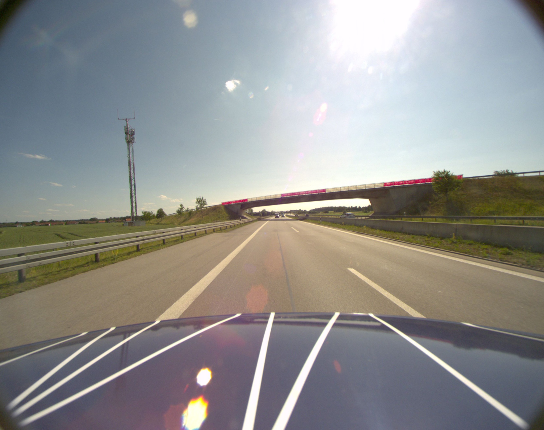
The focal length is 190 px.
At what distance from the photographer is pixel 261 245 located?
1029 centimetres

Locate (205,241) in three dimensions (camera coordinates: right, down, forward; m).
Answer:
(-4.49, 1.60, 12.73)

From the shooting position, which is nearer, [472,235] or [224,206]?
[472,235]

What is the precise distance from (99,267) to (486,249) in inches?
543

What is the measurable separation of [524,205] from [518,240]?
3724 cm

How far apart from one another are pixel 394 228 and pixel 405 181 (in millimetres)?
37923

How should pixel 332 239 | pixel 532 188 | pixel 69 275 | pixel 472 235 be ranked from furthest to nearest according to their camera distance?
pixel 532 188, pixel 332 239, pixel 472 235, pixel 69 275

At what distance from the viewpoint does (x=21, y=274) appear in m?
4.56

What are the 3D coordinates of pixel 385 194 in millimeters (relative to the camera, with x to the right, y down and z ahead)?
(27202, -5472, 46420)

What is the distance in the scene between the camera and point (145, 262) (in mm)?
7282

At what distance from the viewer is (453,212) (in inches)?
1259

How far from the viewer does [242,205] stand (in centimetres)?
7043

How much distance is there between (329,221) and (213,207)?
54.3 meters

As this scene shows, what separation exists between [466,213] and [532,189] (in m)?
12.4

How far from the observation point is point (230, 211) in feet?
219

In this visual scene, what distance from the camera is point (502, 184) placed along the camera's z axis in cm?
3377

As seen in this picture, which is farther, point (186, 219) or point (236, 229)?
point (186, 219)

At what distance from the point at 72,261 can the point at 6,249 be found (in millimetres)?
20249

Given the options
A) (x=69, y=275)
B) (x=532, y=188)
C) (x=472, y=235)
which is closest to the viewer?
(x=69, y=275)

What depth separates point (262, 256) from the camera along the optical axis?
7.57 m

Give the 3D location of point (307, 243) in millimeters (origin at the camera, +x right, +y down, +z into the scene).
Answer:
(1964, 1451, 10752)

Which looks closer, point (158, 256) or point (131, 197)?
point (158, 256)

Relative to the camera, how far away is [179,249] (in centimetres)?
1000
